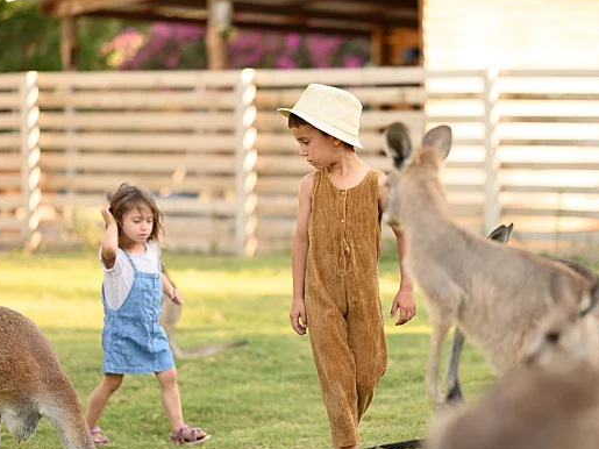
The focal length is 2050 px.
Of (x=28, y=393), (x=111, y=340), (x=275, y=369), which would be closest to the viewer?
(x=28, y=393)

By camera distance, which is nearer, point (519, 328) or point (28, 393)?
point (519, 328)

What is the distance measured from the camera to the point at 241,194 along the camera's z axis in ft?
76.2

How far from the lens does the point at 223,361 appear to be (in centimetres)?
1394

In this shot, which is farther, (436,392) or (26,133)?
(26,133)

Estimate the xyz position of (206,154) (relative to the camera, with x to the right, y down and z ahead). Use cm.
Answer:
(-123, -93, 2713)

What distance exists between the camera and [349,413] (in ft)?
28.9

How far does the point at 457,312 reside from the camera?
20.0 feet

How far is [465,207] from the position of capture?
22.9 m

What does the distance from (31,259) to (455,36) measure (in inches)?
227

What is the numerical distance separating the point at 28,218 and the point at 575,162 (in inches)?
282

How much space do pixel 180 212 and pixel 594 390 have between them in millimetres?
21771

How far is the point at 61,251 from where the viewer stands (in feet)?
81.8

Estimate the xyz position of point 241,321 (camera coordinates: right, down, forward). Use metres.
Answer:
(-0.47, 0.78, 16.58)

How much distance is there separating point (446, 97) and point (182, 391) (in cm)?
991

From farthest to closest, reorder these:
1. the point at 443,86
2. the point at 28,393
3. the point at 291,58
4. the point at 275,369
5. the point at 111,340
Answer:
the point at 291,58 > the point at 443,86 > the point at 275,369 > the point at 111,340 > the point at 28,393

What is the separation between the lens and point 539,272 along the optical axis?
600cm

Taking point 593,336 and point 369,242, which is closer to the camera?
point 593,336

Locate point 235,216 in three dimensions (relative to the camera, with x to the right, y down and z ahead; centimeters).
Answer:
(-74, -9, 2363)

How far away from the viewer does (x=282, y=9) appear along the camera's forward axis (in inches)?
1299

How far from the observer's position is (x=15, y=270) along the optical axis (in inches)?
849

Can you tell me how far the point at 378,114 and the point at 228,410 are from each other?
11.1 metres

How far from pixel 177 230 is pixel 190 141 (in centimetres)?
116
